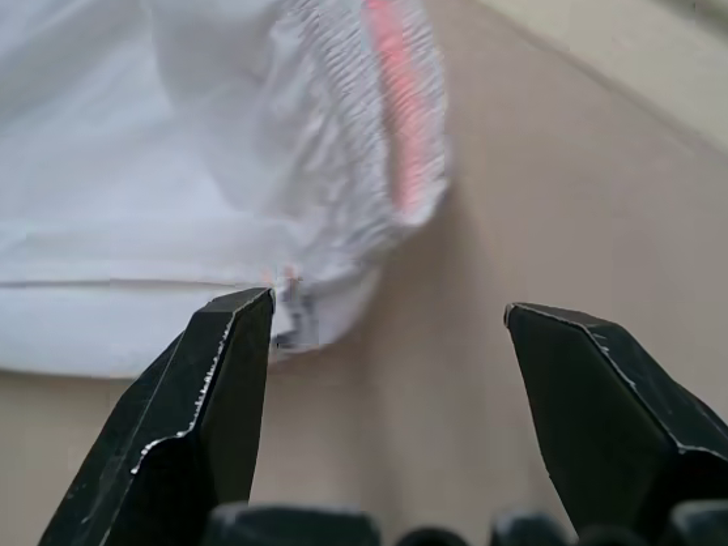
Which is closest to the camera between pixel (537, 337) and pixel (212, 416)?
Pixel (212, 416).
Taking 12 centimetres as the threshold, is pixel (595, 359) beyond it from the camera? Write 1 for yes and 0 for no.
0
What depth would a depth sensor at the camera report for pixel (545, 448) (centimeters)? Spell it out.
Nine centimetres.
Along the viewing direction, how far away is pixel (675, 406) (centimeters)? Spell it out.
Six centimetres.
Is the camera more than 7 centimetres away from pixel (549, 320)? Write 1 for yes and 0 for no.
1
